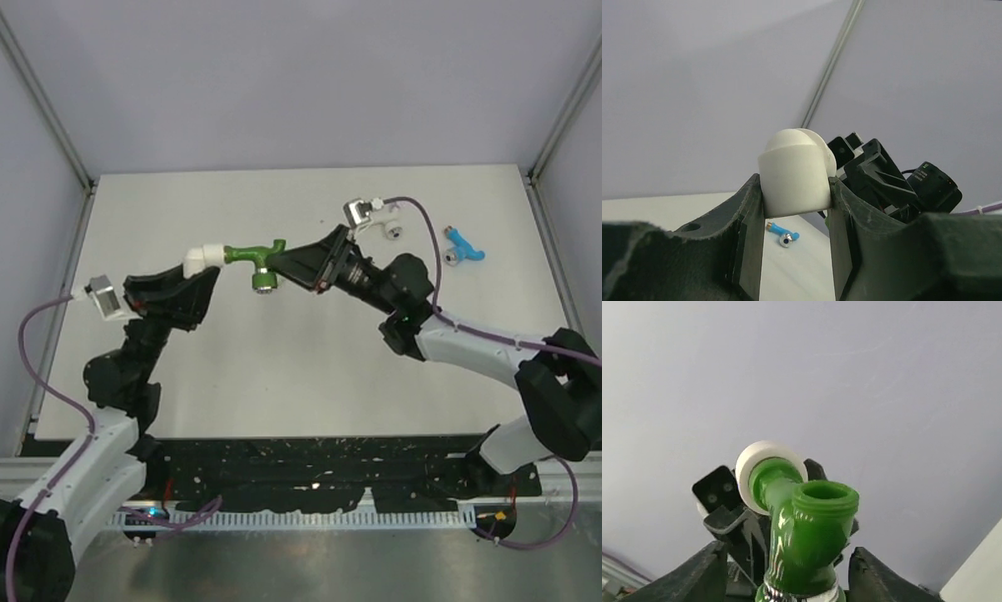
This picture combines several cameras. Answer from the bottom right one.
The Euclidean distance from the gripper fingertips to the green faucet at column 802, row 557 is 0.9 cm.
